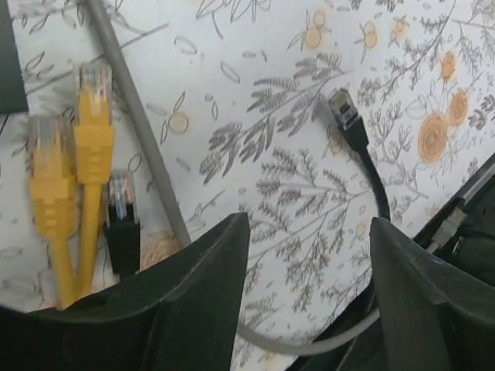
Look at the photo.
(1) Which way to the yellow plug at column 53, row 181 from the tool tip, left or right?
Solution: Left
(2) depth from camera for the yellow plug at column 53, row 181
Solution: About 147 mm
